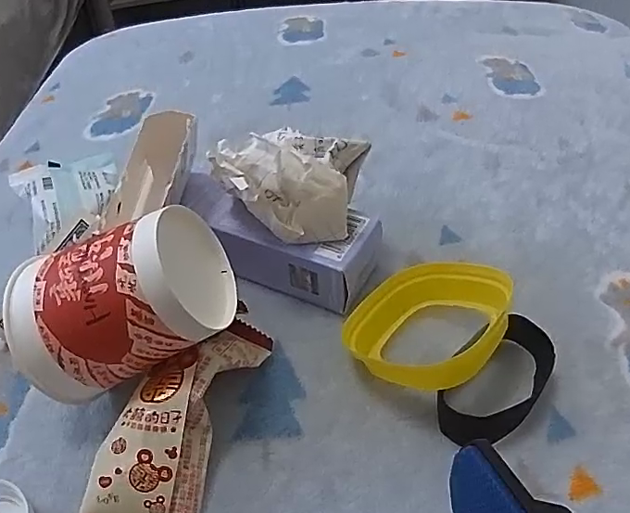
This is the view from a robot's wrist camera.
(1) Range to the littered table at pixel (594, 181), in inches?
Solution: 14.1 inches
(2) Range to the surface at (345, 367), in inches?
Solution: 10.2 inches
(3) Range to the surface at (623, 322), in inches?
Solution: 10.5 inches
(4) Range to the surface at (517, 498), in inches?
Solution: 3.5 inches
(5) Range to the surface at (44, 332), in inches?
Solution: 8.1 inches
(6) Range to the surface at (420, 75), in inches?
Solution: 19.0 inches
